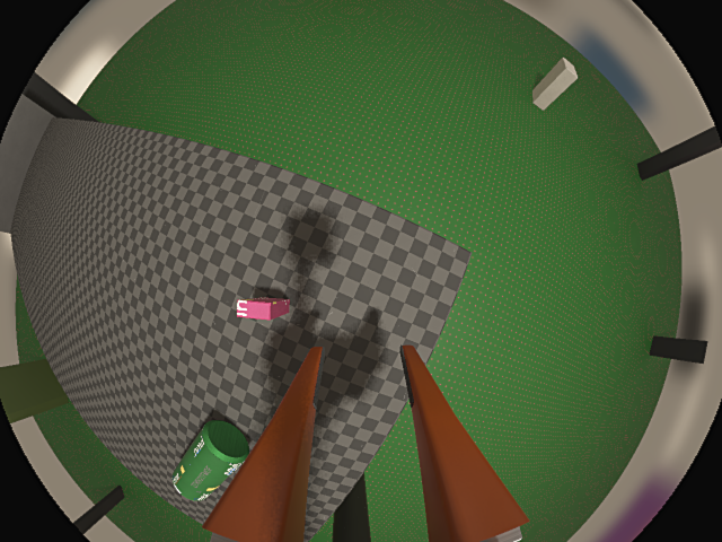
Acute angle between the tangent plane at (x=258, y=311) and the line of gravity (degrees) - 90 degrees
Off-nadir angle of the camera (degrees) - 5 degrees
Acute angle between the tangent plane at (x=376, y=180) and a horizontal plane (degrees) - 0 degrees
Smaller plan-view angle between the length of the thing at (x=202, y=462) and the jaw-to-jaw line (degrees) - 50 degrees
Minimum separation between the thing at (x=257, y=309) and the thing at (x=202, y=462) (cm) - 13.0 centimeters
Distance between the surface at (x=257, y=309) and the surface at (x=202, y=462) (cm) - 17.6 centimeters
